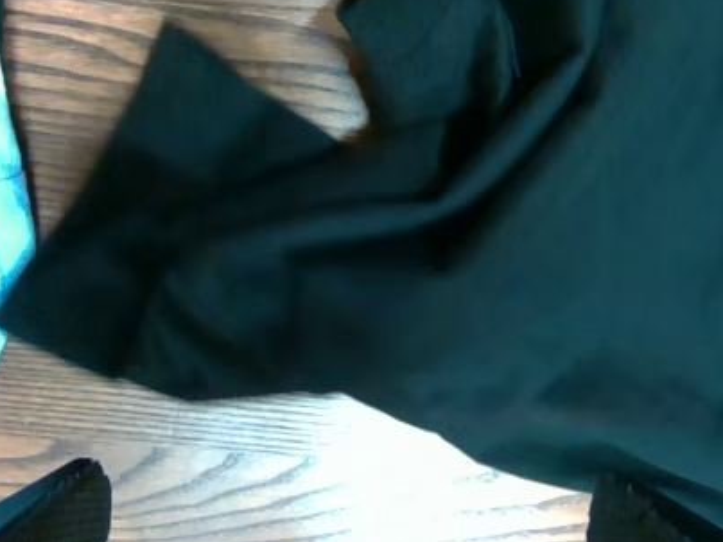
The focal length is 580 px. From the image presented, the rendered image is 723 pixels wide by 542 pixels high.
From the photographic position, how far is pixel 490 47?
180 millimetres

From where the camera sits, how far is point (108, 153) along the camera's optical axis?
0.623 ft

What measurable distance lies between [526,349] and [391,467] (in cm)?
7.7

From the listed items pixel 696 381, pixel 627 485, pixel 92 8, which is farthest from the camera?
pixel 696 381

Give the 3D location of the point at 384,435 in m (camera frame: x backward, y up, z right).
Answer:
(-0.236, -0.067, 0.009)

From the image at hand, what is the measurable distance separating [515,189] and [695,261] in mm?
76

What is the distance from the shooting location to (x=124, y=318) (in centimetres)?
20.6

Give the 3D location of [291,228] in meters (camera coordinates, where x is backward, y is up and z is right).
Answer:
(-0.195, 0.014, -0.023)

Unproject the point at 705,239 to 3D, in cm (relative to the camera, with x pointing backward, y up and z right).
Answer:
(-21.1, 1.1, 12.4)

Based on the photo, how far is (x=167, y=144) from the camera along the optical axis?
18.9 cm

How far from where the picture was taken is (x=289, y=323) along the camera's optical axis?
0.210m

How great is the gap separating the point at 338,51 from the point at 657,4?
0.322 ft

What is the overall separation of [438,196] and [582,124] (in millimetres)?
52

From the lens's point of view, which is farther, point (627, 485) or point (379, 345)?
point (379, 345)

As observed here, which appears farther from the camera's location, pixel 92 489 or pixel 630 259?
pixel 630 259

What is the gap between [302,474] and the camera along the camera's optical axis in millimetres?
241

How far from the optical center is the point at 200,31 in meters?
0.179

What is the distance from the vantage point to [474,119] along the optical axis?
19.1cm

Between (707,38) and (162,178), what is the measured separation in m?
0.180

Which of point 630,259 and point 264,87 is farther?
point 630,259

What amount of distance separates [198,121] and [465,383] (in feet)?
0.431

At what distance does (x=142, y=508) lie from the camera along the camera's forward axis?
0.242 metres

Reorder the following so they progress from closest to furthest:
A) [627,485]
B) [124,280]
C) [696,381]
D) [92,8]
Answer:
1. [627,485]
2. [92,8]
3. [124,280]
4. [696,381]
